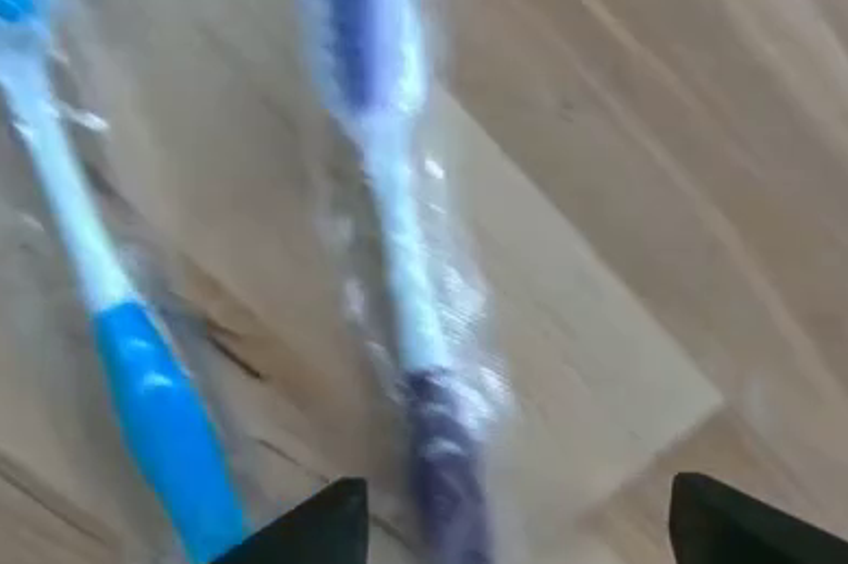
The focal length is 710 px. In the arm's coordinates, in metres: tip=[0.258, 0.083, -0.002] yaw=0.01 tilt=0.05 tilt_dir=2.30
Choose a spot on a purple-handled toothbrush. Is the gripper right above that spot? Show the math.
Purple-handled toothbrush: pixel (434, 432)
Going straight down, the gripper lands at: (531, 487)
Error right in the picture ≈ -0.015 m
Error up in the picture ≈ 0.010 m
Picture right, in the arm's axes = (cos(yaw), sin(yaw)) = (cos(0.01), sin(0.01)) = (1.000, 0.010)
Picture up, in the arm's axes = (-sin(yaw), cos(yaw)) = (-0.010, 1.000)
Move = error right · picture right + error up · picture up = -0.015 · (1.000, 0.010) + 0.010 · (-0.010, 1.000) = (-0.015, 0.010) m
Goal = tip + move = (0.258, 0.083) + (-0.015, 0.010) = (0.243, 0.093) m
Distance to move = √((-0.015)² + 0.010²) = 0.018 m
Lined up (within 0.02 m)? 0.018 < 0.02, so yes
